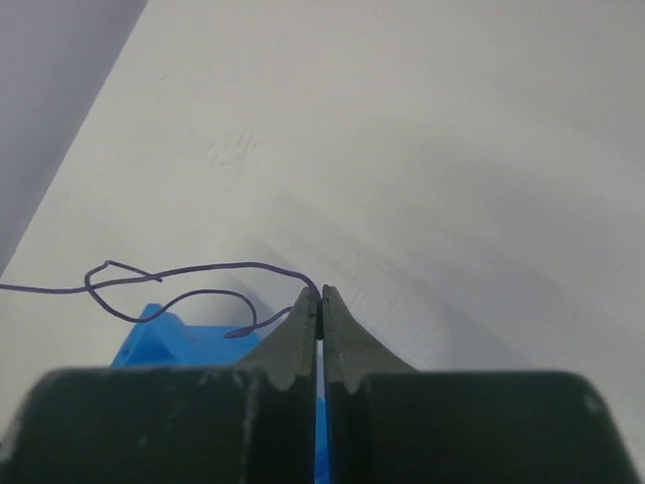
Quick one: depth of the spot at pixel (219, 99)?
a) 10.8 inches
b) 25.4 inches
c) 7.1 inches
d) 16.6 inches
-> d)
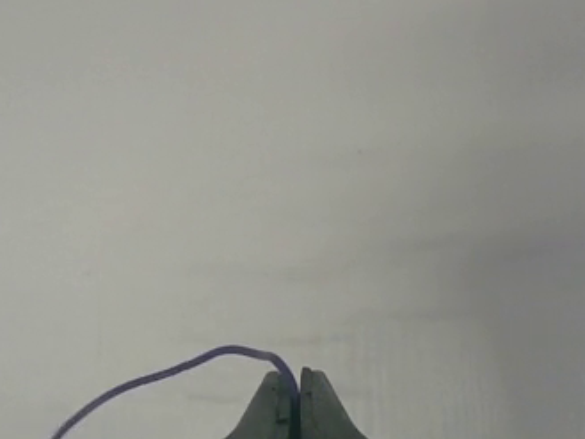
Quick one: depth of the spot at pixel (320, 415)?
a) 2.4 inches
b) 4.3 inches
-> b)
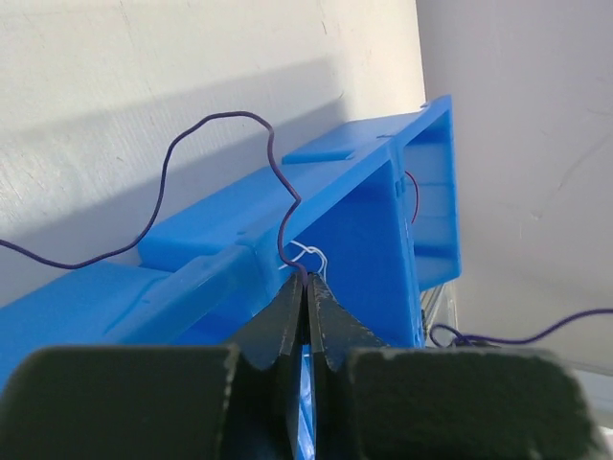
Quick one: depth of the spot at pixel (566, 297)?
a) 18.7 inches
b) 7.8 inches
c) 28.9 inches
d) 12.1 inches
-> c)
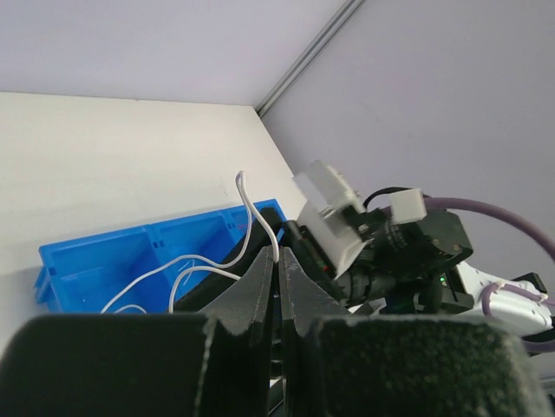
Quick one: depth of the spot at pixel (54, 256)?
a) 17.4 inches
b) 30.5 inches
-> a)
